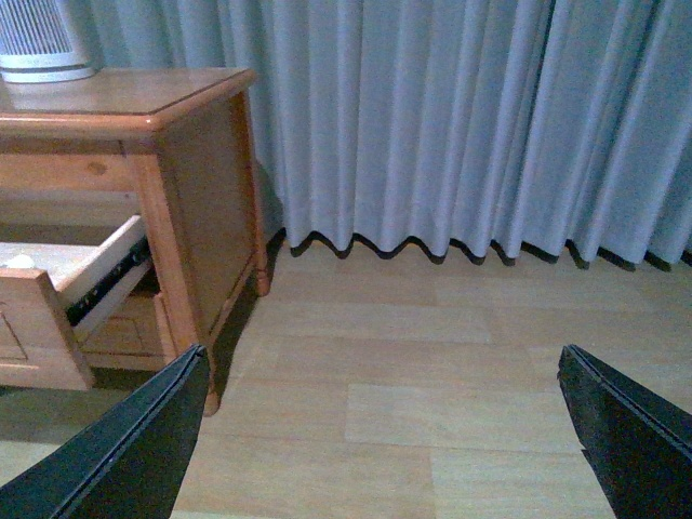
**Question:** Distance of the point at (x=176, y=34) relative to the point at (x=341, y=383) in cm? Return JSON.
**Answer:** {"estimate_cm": 79.3}

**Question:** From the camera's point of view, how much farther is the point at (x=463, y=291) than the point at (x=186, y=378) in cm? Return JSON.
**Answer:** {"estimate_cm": 96.9}

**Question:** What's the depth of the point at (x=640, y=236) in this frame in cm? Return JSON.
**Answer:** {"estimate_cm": 103.7}

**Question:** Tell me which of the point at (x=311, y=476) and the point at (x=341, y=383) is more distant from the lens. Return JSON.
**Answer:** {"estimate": "point at (x=341, y=383)"}

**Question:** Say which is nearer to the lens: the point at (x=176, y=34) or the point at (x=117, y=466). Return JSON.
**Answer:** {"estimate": "point at (x=117, y=466)"}

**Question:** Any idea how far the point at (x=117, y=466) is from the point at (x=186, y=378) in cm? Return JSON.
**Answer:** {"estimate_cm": 2.2}

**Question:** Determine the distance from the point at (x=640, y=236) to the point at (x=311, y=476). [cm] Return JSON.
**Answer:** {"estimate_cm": 94.6}

